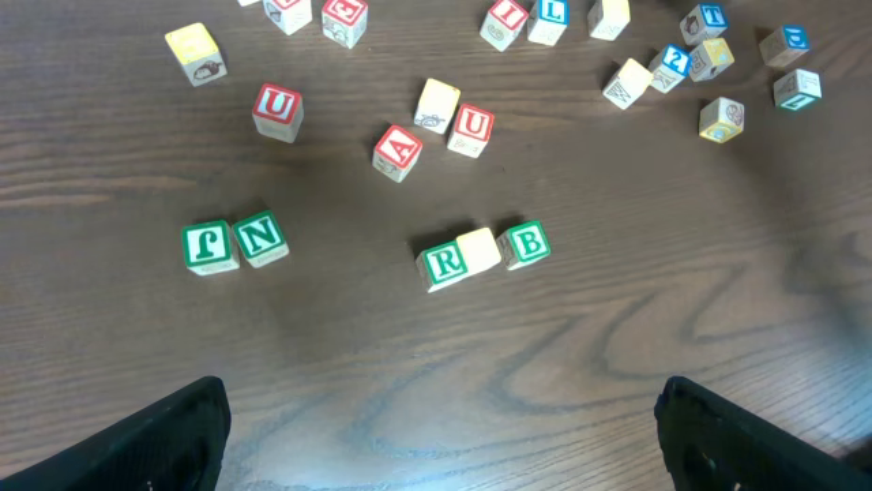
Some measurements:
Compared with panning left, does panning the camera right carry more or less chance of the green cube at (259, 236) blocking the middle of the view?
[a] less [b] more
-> a
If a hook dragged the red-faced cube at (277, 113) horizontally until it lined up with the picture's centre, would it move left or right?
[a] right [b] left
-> a
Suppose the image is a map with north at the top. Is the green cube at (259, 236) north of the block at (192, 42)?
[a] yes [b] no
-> b
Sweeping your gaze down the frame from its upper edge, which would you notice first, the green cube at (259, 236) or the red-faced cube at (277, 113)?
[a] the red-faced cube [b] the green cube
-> a
